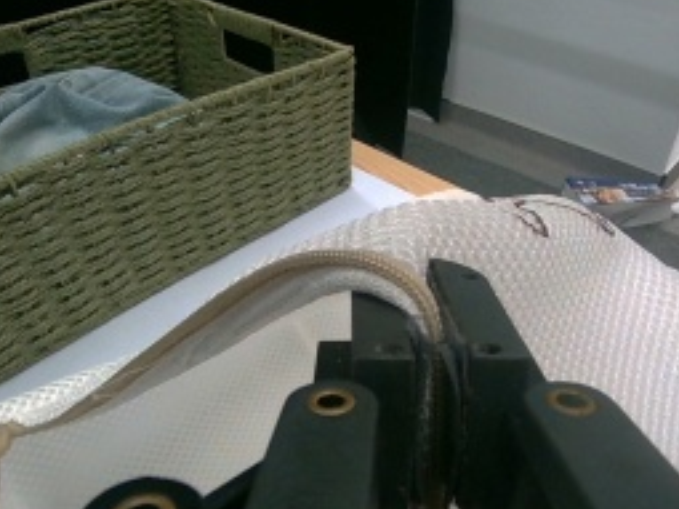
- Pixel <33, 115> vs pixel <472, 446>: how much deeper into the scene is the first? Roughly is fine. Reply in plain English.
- Approximately 0.3 m.
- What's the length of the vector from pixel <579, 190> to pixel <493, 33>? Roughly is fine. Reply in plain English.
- It's about 0.5 m.
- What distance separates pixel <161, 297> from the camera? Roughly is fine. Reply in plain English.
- It's 0.4 m away.
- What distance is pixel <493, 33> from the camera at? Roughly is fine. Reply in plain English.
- Maybe 1.7 m.
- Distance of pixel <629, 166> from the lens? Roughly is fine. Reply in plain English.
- Roughly 1.6 m from the viewpoint.
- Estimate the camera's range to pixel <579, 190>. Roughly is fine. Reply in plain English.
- 1.5 m.
